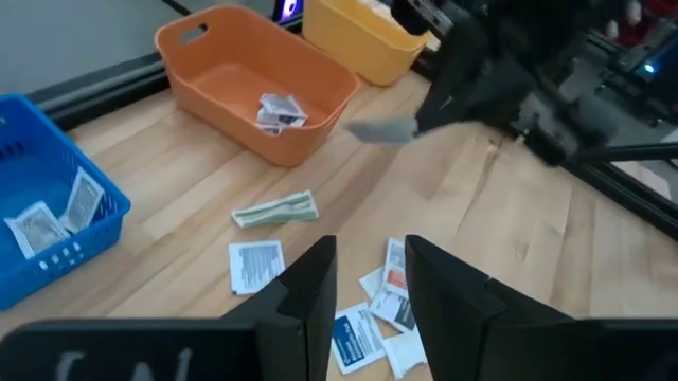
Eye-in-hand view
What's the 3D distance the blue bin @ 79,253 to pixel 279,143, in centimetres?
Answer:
Around 19 cm.
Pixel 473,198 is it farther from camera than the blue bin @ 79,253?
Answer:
yes
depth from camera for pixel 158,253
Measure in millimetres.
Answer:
297 mm, roughly.
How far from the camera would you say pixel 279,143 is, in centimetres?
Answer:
It's about 36 cm away.
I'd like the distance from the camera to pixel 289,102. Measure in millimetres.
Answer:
Somewhere near 452 mm.
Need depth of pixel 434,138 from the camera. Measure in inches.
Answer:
It's 21 in away.
